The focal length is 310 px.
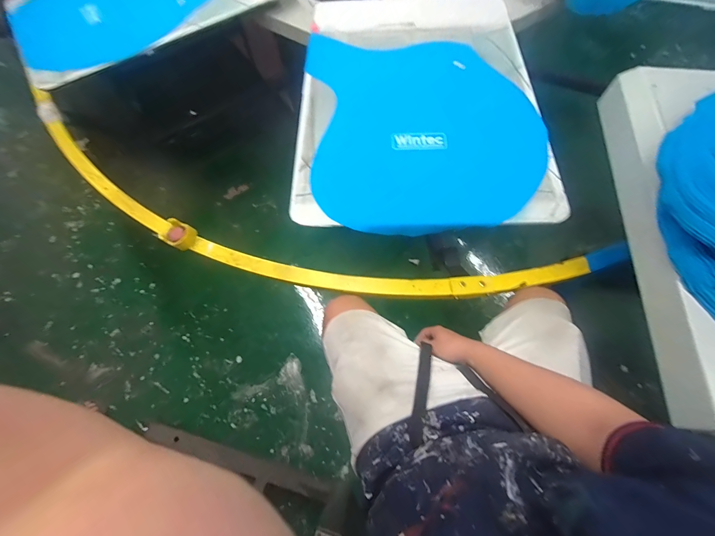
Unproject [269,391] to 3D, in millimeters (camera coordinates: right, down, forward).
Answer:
(-362, 510, 1299)

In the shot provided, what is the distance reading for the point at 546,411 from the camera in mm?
441

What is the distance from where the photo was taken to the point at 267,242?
5.139ft

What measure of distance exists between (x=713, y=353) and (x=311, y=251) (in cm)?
136.5

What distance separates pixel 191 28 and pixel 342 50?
52.7 centimetres

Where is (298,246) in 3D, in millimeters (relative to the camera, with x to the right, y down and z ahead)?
(-295, -107, 1568)

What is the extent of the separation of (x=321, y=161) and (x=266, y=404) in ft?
3.312

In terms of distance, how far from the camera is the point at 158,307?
1.511 metres

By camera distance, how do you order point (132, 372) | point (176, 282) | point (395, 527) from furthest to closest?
point (176, 282)
point (132, 372)
point (395, 527)

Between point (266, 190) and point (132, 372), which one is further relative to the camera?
point (266, 190)

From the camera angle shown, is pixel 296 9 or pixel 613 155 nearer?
pixel 613 155

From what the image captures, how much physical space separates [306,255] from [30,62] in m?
1.146

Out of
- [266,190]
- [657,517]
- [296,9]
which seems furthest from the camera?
[266,190]

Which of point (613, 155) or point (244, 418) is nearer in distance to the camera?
point (613, 155)

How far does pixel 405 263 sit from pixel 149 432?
3.908 ft

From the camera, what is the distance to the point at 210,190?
1.781 metres

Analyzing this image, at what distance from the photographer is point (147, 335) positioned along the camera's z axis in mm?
1450

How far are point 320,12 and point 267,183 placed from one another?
98.9 cm

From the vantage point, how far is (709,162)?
0.429 m

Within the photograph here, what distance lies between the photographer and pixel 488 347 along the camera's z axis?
566 mm

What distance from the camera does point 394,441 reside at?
1.631 feet

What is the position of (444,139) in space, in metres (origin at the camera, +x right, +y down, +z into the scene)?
(0.210, -0.310, 0.762)

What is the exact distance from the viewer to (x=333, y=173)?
29.15 inches
